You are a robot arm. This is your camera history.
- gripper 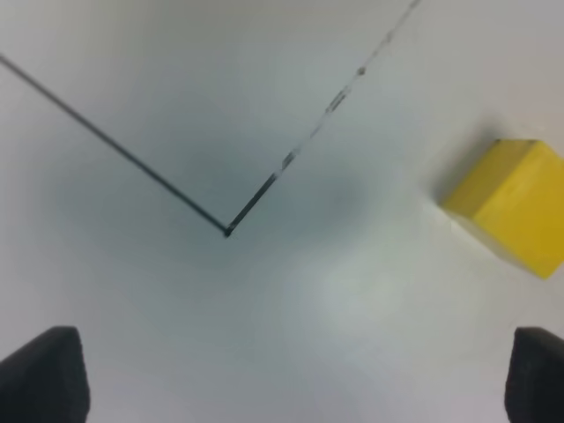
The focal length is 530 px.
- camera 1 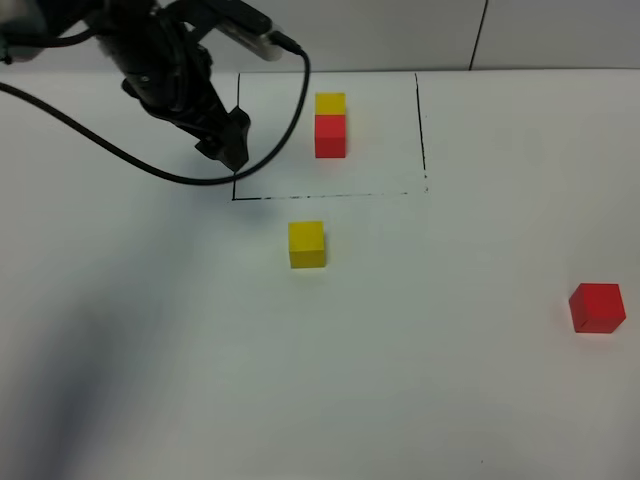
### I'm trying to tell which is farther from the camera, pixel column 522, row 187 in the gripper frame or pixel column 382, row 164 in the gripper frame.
pixel column 382, row 164 in the gripper frame

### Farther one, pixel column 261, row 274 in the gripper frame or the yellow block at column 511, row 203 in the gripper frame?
pixel column 261, row 274 in the gripper frame

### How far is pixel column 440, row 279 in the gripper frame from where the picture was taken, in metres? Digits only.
0.273

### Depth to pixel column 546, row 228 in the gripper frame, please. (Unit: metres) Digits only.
0.232

